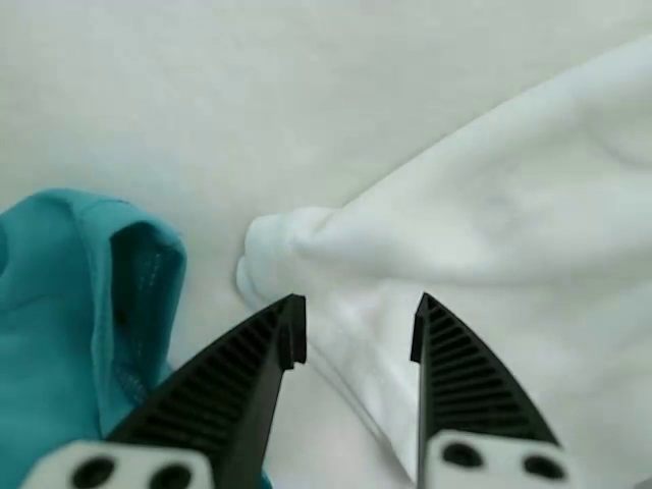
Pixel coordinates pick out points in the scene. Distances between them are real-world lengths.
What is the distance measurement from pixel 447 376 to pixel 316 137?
0.238 ft

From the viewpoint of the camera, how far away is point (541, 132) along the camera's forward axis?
0.427 ft

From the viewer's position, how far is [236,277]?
14.8cm

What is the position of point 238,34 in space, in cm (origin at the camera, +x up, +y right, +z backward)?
(5.3, -2.2, -11.8)

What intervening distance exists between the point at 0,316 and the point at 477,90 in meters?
0.15

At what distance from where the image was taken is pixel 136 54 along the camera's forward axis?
0.12 m

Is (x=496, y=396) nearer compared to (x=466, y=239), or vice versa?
(x=496, y=396)

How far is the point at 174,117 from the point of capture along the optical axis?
0.415 ft

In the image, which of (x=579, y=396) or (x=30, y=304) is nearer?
(x=30, y=304)

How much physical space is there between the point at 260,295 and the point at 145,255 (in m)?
0.04

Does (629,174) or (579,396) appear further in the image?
(579,396)

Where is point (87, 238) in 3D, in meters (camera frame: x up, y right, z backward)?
(0.001, -0.056, -0.107)

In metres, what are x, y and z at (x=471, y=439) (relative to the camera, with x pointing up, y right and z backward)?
(-0.032, 0.024, -0.075)

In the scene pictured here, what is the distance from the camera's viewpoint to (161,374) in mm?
138

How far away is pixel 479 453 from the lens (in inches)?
2.88

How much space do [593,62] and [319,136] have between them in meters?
0.07

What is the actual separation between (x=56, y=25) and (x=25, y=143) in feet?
0.11

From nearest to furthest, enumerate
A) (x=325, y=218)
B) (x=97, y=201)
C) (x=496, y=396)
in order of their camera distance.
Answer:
(x=496, y=396) < (x=97, y=201) < (x=325, y=218)

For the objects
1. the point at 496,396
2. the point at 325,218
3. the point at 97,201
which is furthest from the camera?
the point at 325,218

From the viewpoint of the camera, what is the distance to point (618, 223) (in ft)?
0.47

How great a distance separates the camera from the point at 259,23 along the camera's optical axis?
117 millimetres

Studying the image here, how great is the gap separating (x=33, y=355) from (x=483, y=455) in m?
0.13

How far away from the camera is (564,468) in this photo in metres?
0.07
